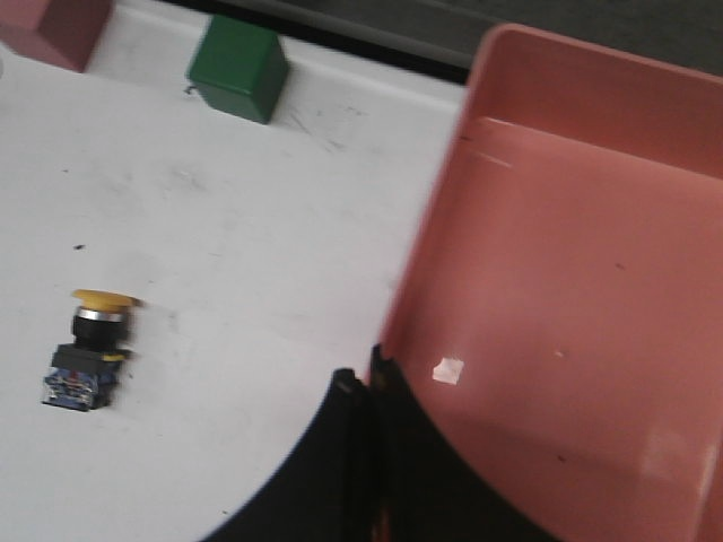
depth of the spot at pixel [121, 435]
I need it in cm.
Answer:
The camera is 38.4 cm from the spot at pixel [121, 435].
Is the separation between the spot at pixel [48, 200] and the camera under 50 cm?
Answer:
Yes
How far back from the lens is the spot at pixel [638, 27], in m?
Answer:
The spot at pixel [638, 27] sits about 0.321 m away.
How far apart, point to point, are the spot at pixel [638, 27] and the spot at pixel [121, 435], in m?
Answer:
My estimate is 0.415 m.
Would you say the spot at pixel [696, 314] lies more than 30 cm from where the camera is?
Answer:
Yes
